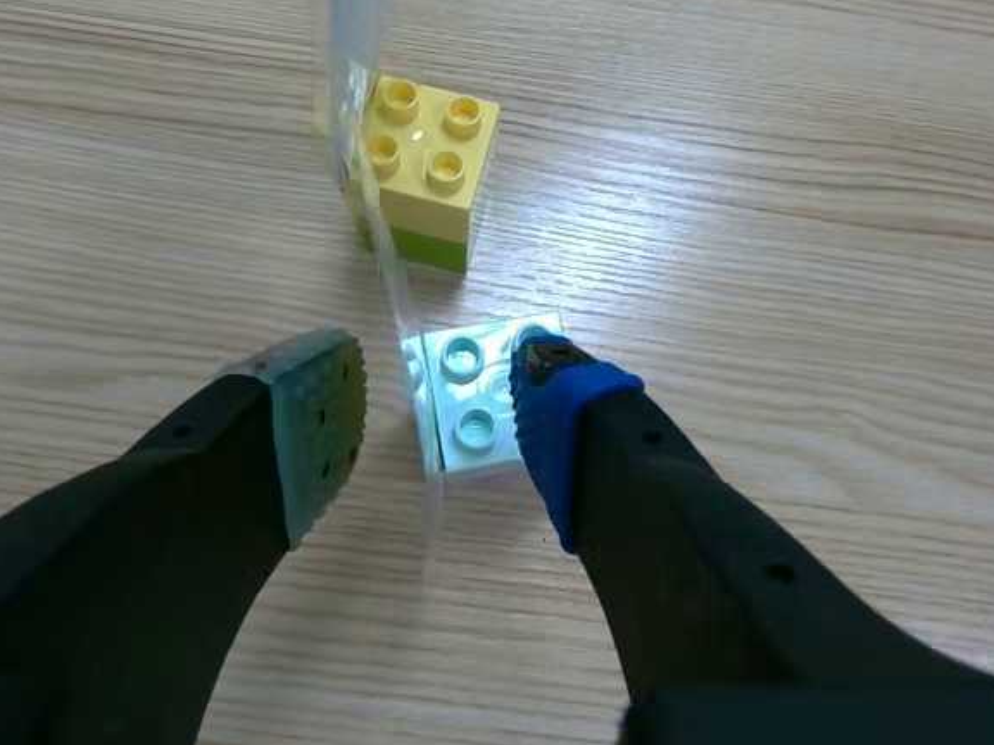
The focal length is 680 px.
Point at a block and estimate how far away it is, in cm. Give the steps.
Position in the image: (427, 133)
Edges: (370, 160), (478, 187)
Size in the image = sqrt((478 - 370)^2 + (187 - 160)^2) = 111 px
Real size: about 2.8 cm
Distance = focal length * real size / size in the image = 680 * 2.8 / 111 = 17.2 cm
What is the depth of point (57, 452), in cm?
18.6
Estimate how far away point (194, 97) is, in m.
0.23
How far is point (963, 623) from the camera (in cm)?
19.9
